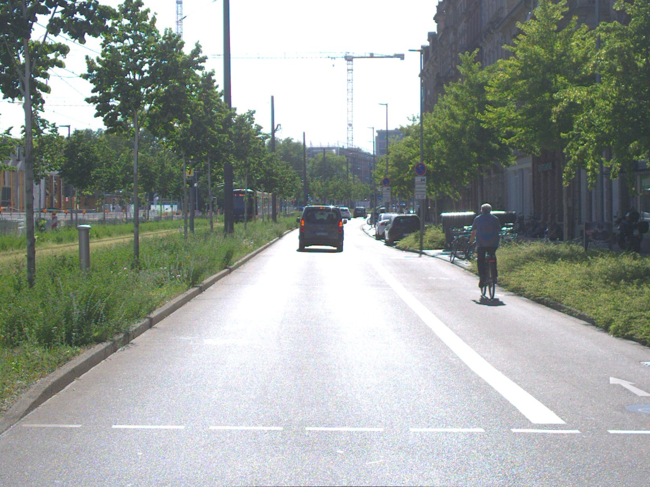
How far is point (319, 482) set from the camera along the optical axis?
310 inches

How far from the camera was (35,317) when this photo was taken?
1523cm

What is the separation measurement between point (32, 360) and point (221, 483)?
5423mm

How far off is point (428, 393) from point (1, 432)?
13.1 feet

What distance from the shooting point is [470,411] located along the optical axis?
10.9 m

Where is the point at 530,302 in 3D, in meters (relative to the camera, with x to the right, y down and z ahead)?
(3.75, 1.07, 25.39)

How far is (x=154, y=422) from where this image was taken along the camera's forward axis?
10.2m

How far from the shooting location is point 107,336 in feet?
49.2

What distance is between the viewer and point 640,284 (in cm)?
2242

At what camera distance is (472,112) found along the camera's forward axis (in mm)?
57148

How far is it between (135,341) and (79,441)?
629 cm

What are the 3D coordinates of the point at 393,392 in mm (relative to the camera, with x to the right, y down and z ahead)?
(596, 1280, 12039)

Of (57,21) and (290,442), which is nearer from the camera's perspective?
(290,442)

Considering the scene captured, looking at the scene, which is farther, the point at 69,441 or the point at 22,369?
the point at 22,369

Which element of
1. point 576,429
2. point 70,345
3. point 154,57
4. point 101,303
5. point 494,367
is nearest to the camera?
point 576,429

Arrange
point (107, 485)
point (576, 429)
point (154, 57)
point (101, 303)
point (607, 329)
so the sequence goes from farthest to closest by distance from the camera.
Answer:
point (154, 57) > point (607, 329) > point (101, 303) > point (576, 429) > point (107, 485)

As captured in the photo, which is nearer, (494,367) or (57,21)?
(494,367)

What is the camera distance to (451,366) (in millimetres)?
14278

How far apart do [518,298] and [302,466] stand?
18.3 metres

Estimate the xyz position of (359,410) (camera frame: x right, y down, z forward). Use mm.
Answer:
(269, 1299, 10891)

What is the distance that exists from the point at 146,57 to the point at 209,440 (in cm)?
1794

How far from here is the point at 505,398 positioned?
11.7m

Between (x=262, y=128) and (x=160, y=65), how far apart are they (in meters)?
29.8
